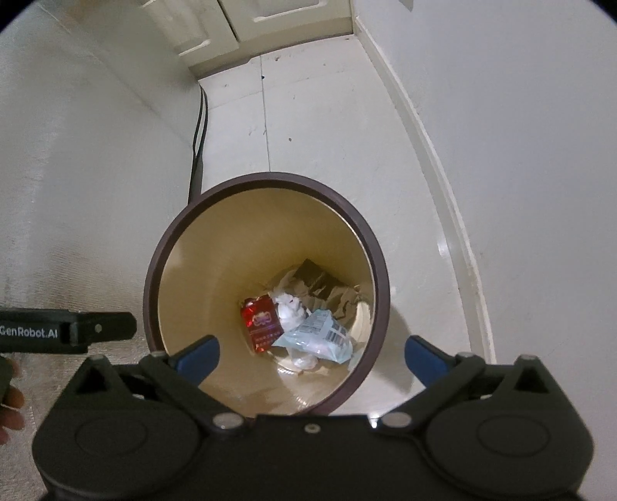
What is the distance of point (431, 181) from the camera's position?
500 millimetres

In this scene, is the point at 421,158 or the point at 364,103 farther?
the point at 364,103

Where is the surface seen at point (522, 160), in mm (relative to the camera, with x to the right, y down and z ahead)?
(213, -110, 223)

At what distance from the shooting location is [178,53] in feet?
1.998

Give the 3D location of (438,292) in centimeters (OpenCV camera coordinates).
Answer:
(21.8, 4.4, 47.2)

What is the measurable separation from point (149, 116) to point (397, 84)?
0.528 m

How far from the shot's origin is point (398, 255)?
19.74 inches

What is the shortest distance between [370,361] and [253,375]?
0.237 m

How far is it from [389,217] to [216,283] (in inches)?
12.96

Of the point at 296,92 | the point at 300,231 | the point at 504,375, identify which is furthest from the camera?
the point at 296,92

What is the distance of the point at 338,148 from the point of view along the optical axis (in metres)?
0.576

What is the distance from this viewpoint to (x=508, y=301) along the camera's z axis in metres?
0.315

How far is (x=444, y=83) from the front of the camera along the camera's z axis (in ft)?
1.082

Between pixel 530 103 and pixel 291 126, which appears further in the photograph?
pixel 291 126

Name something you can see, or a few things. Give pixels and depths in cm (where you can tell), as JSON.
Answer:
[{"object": "visible floor", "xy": [308, 135], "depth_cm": 60.0}, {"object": "dark cable", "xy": [198, 127]}, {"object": "white wall", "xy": [520, 153], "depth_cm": 22.2}]

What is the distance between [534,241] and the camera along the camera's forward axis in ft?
0.778

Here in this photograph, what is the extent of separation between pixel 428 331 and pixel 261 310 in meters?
0.283

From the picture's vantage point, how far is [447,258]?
48.2 cm
